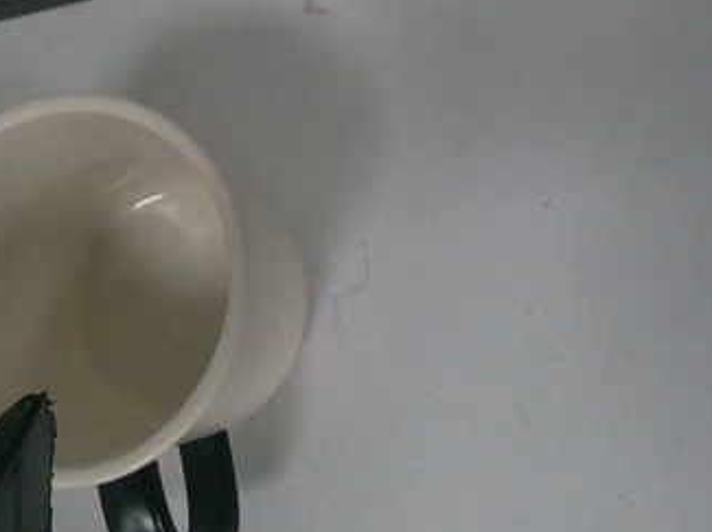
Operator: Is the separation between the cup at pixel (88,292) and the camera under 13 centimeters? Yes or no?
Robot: No
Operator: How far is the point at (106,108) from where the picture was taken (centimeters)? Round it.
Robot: 21 centimeters
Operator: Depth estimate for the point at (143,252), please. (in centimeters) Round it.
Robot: 30 centimeters
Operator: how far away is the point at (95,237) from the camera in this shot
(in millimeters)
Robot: 296 millimeters
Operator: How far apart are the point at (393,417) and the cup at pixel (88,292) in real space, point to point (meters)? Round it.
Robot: 0.11 meters
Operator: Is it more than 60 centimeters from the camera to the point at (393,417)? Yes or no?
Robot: No
